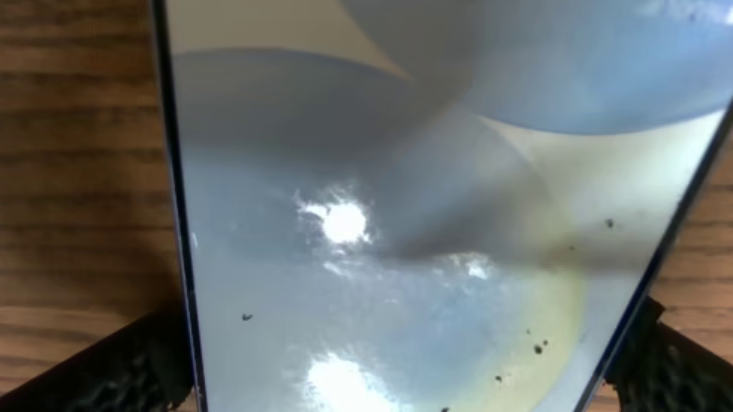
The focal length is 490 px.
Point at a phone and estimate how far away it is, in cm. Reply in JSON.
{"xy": [455, 93], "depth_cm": 6.5}
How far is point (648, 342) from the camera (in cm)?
8.1
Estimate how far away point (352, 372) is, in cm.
9.2
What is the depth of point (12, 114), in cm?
7.3
